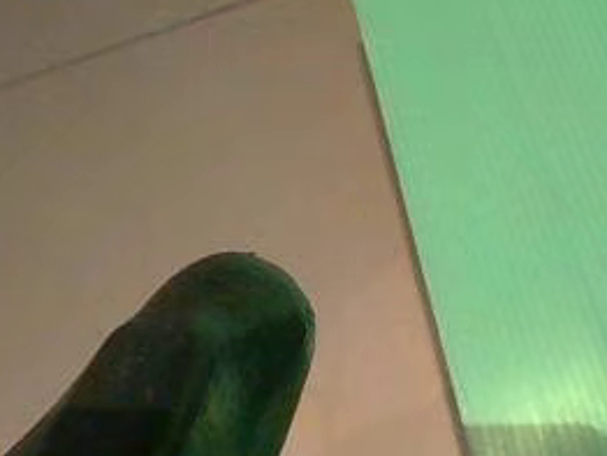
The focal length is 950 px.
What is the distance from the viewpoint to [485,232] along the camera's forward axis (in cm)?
23.3

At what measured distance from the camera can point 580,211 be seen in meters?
0.227

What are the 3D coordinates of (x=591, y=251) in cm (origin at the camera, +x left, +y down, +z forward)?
(-7.0, 0.6, 22.1)

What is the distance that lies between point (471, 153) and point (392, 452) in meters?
0.524

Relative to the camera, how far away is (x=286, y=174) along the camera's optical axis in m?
0.840

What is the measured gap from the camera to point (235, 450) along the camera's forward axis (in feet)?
0.276

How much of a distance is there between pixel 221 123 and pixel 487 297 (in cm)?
67.3

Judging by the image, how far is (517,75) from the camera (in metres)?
0.253

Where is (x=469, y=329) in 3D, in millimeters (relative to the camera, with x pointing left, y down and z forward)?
(-39, 24, 221)

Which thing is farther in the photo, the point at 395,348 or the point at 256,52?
the point at 256,52

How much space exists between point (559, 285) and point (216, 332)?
0.153m

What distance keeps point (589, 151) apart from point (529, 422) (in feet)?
0.241

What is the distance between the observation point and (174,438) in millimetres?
70

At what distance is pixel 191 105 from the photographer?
35.21 inches

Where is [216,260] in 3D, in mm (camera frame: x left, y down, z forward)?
(9, 3, 100)

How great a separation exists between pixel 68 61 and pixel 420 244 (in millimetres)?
781

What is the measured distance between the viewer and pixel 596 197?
0.228 m

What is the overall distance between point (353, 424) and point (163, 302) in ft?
2.220

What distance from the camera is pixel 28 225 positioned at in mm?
899
